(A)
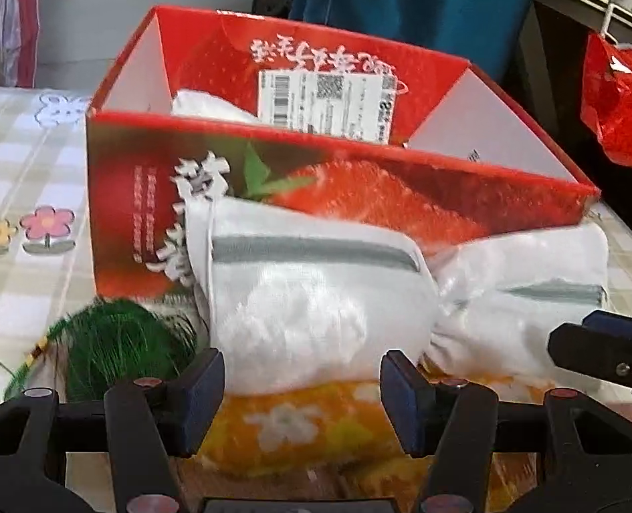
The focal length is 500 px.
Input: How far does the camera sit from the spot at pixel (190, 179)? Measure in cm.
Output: 24.5
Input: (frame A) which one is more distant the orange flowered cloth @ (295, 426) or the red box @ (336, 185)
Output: red box
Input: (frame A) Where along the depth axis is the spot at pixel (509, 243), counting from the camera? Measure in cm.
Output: 28.8
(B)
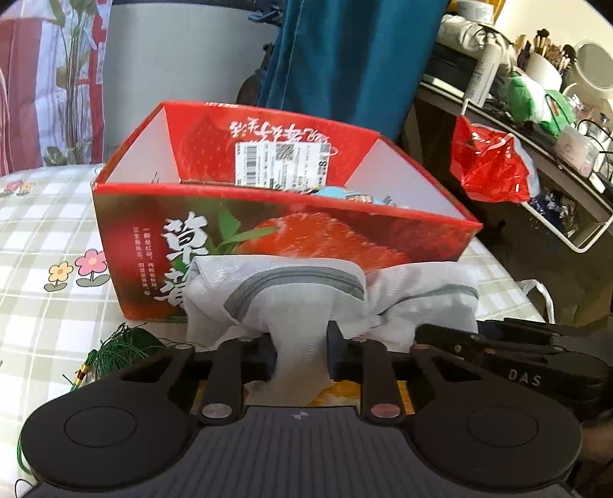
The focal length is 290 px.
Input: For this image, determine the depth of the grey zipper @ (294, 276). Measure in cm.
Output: 13.6
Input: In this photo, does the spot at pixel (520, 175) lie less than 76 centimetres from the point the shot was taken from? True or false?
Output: True
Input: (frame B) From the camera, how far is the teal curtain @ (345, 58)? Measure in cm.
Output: 40.6
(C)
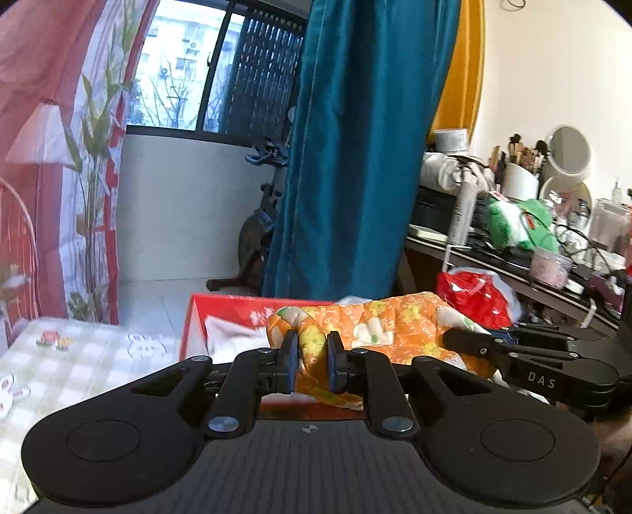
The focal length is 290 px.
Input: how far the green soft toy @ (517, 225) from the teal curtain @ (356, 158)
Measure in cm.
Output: 41.0
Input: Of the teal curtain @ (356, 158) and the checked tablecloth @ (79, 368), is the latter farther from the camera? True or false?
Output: False
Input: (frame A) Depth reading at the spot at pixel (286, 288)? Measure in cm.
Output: 22.6
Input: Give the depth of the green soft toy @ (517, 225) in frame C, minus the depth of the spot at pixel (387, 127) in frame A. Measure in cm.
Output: 7.6
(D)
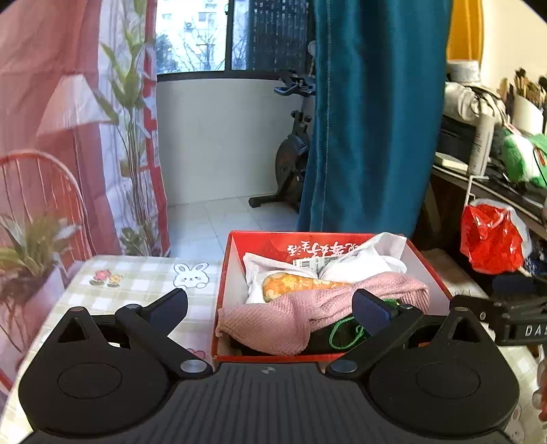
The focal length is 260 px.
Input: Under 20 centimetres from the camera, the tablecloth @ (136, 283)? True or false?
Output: False
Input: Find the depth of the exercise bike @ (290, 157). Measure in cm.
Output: 174.8
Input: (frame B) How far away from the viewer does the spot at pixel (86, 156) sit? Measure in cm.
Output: 67.2
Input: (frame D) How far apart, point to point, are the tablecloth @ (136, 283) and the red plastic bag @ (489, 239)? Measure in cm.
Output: 69.7
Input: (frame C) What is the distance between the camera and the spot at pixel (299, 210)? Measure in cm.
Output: 56.3
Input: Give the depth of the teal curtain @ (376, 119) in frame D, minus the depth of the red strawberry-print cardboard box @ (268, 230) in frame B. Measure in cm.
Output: 25.6
